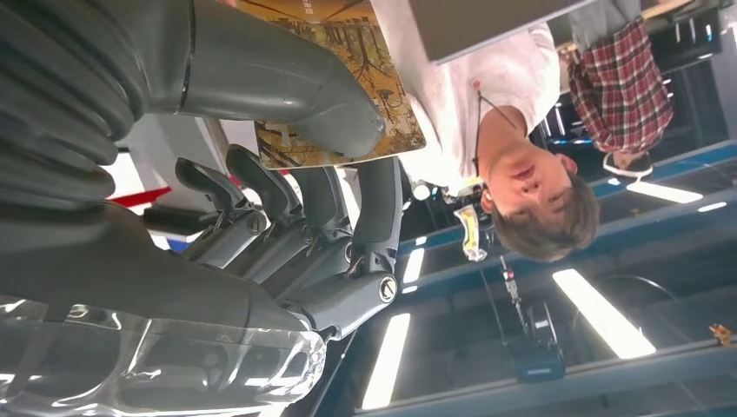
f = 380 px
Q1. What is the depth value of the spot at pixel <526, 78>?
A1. 93.6 cm.

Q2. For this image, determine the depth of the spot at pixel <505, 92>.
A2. 93.1 cm.

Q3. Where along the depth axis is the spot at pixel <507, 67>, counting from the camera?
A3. 91.9 cm.

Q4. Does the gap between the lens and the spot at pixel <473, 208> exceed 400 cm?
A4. No.

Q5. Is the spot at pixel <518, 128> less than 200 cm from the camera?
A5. Yes.

